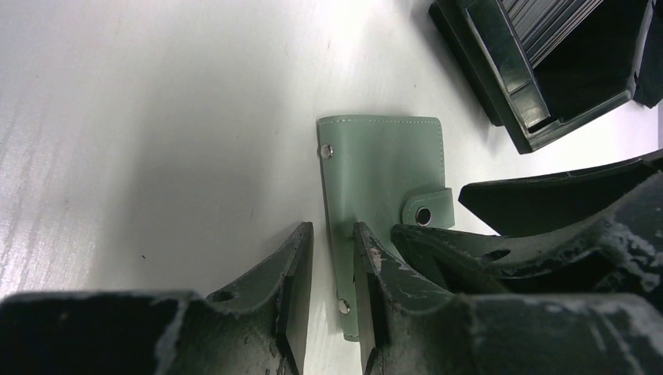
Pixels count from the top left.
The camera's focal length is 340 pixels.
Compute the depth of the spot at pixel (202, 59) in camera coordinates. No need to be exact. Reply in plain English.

From the lens, the spot at pixel (202, 59) is about 13 centimeters away.

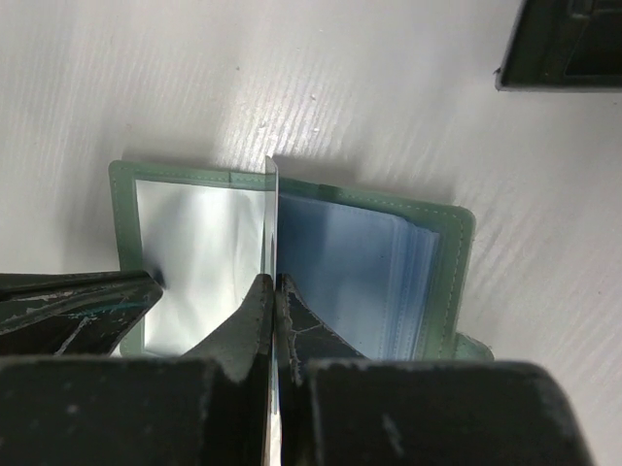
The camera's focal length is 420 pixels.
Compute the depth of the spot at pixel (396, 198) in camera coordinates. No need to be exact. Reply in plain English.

From the lens, the spot at pixel (396, 198) is about 17 centimeters away.

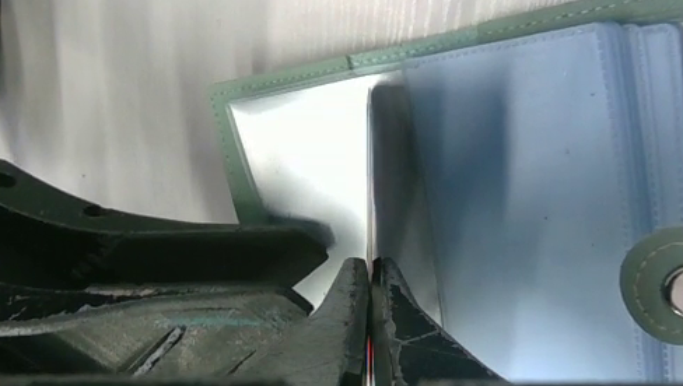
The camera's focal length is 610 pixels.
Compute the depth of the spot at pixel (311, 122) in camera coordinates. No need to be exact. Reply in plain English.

From the lens, the spot at pixel (311, 122) is about 19 centimeters away.

